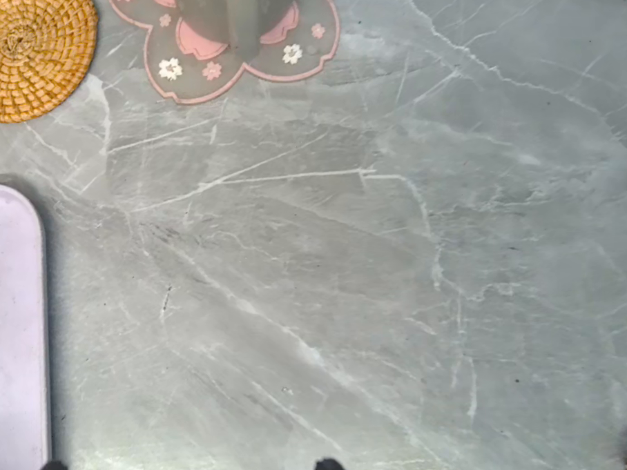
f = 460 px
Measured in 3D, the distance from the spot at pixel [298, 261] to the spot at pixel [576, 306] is 5 in.
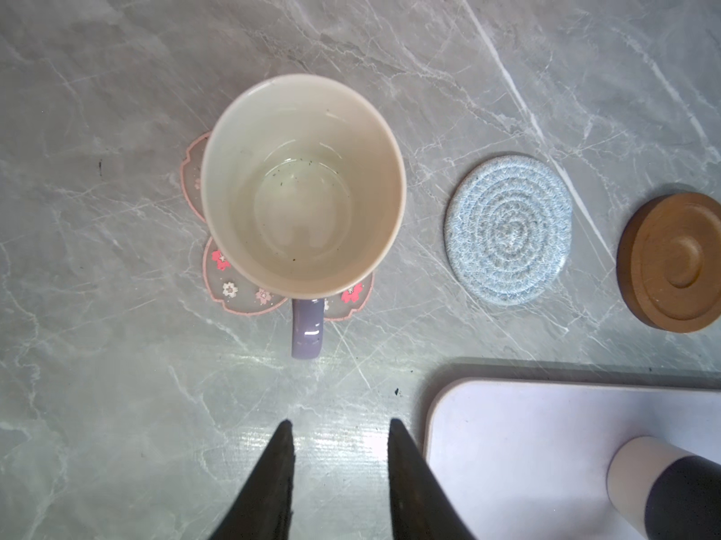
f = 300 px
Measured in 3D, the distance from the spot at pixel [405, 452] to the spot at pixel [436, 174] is 8 in.
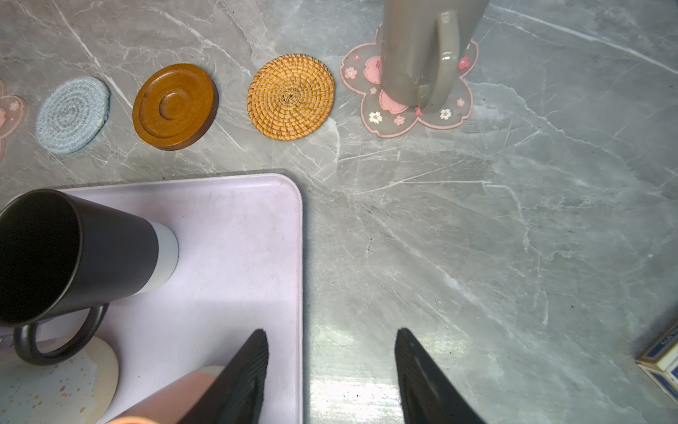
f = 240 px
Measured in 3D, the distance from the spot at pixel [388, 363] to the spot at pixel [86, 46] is 22 in.
